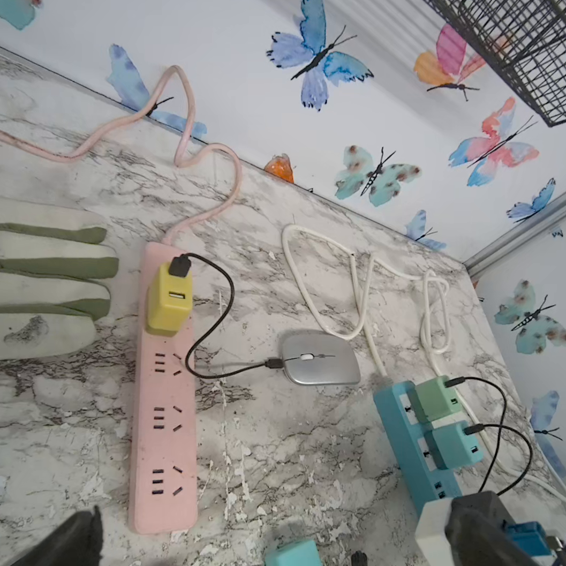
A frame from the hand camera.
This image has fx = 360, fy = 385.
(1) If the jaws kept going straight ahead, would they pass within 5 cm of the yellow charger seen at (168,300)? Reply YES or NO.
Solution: NO
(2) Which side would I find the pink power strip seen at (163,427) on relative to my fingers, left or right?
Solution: left
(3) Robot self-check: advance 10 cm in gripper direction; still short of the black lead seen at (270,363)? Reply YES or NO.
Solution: YES
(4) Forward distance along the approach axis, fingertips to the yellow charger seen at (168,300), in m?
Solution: 0.182
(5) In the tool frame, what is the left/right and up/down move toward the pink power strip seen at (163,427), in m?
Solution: 0.080 to the left / 0.102 down
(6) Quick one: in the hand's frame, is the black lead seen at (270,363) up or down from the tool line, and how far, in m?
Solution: 0.121 down
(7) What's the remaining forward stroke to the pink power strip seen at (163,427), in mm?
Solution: 146
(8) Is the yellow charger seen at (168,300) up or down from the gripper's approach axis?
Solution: down
